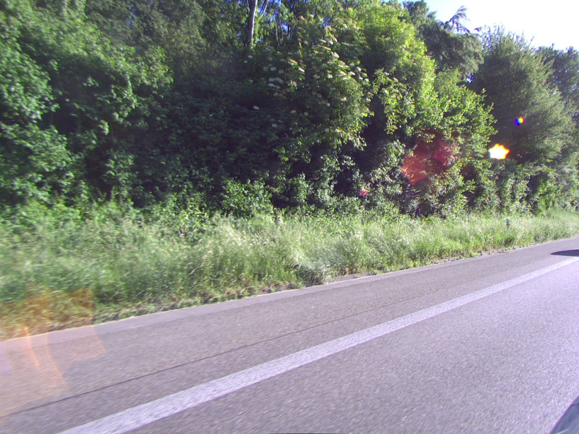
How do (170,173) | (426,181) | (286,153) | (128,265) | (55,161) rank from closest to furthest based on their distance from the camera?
(128,265)
(55,161)
(170,173)
(286,153)
(426,181)

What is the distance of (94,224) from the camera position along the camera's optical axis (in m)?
7.17

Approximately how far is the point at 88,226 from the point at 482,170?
24518 mm

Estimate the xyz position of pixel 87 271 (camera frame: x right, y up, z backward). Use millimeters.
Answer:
(-2919, -756, -5359)

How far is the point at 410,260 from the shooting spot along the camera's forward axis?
426 inches

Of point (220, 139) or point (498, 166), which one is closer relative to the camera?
point (220, 139)

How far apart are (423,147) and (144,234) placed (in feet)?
55.2

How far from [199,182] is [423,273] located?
22.0 feet

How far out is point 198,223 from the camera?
32.6ft

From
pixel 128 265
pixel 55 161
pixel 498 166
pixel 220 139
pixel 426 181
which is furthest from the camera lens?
pixel 498 166

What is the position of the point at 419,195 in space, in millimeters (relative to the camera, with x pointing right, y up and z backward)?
(6979, 1123, -18911)

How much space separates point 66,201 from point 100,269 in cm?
405

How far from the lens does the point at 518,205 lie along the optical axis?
98.6 ft

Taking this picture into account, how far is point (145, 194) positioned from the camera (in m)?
9.60

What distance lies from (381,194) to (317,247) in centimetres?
885

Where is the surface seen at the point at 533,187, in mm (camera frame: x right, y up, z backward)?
(23119, 2659, -33002)

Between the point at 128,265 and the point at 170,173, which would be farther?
the point at 170,173

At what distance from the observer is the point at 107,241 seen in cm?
768

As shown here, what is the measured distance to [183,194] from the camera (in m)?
10.6

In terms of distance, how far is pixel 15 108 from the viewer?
804 cm

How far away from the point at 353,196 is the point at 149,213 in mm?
8148

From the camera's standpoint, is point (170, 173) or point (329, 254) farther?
point (170, 173)

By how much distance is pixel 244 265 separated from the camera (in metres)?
7.11
